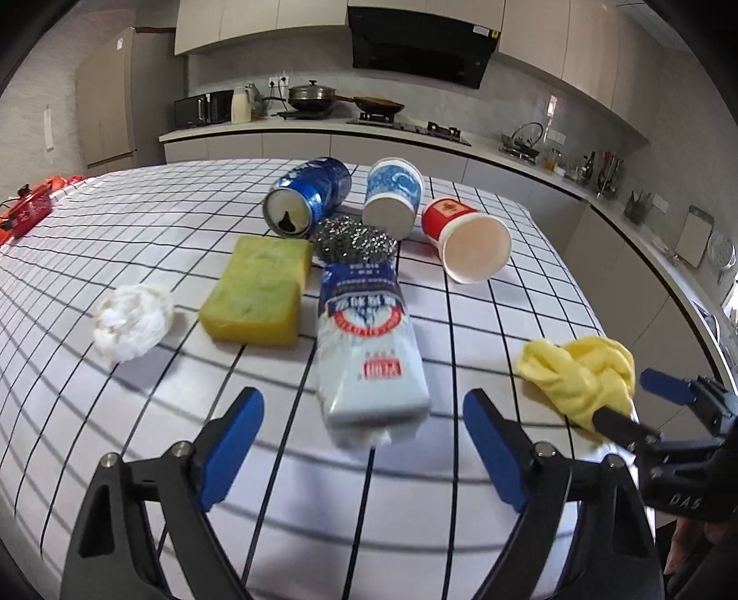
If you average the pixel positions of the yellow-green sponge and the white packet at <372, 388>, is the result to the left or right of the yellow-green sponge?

right

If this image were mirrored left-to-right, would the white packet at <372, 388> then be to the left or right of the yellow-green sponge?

left

